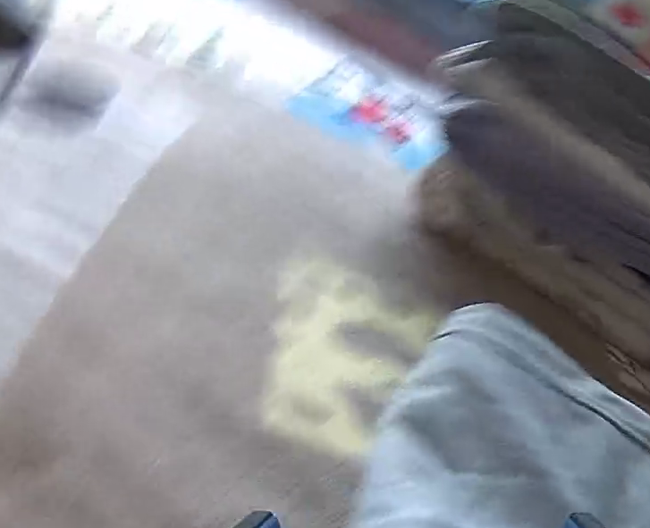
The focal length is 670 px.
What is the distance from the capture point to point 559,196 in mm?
401

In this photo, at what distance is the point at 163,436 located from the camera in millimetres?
178

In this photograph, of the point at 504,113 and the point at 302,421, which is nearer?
the point at 302,421

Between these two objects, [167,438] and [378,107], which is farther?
[378,107]

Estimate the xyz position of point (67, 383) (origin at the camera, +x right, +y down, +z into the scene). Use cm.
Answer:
(-7.3, 3.1, 17.6)

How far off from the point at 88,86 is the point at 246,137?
0.342ft

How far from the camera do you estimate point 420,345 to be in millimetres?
294

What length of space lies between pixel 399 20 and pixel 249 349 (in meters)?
1.01

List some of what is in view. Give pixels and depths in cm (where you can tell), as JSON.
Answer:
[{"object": "folded light-grey knit garment", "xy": [536, 476]}, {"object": "bed", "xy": [133, 350], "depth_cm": 20.3}]

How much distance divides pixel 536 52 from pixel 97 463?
14.25 inches

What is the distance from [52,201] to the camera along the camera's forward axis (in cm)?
25.1

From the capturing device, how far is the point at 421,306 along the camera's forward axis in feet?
1.08

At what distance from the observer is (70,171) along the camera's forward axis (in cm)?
27.7

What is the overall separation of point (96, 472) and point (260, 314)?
10.9cm

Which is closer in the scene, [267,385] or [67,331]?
[67,331]

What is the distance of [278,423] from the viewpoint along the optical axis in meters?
0.21

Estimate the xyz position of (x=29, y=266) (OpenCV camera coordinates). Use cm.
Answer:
(-10.1, -0.2, 21.2)

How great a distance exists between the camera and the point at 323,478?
194mm
